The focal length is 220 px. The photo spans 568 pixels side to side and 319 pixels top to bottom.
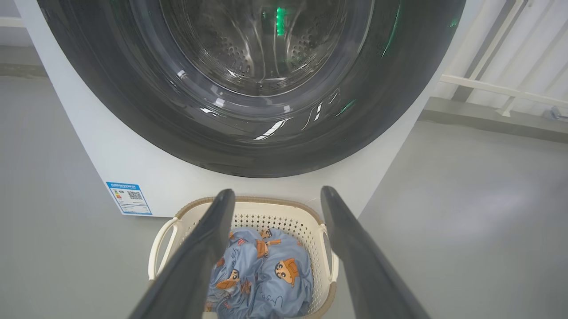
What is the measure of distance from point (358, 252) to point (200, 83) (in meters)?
0.36

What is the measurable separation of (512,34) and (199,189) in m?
1.73

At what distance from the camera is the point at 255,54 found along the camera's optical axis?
1.142ft

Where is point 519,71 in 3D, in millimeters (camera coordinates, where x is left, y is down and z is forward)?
(-1375, -591, 1224)

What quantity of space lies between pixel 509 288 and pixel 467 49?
125.6 cm

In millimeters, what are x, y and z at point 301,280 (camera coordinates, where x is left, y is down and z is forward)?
(-31, 213, 425)

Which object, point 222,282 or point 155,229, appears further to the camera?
point 155,229

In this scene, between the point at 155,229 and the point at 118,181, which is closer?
the point at 118,181

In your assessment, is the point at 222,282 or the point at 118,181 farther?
the point at 118,181

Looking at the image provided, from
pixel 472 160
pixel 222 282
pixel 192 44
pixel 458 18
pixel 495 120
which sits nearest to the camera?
pixel 458 18

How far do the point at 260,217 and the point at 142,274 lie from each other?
0.908 ft

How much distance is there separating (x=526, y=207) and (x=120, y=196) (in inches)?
53.25

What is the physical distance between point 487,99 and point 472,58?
0.38 metres

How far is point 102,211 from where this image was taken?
550mm

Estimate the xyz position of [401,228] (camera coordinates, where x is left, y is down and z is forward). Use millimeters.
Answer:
(-349, 173, 657)

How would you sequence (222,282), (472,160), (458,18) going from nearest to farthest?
(458,18), (222,282), (472,160)

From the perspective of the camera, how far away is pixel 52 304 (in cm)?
39.0

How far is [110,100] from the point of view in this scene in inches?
12.15

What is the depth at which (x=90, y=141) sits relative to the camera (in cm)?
38.6

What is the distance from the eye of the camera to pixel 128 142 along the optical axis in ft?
1.27

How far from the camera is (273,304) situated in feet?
1.26

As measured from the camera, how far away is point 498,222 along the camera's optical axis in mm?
731

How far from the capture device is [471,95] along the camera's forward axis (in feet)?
4.74
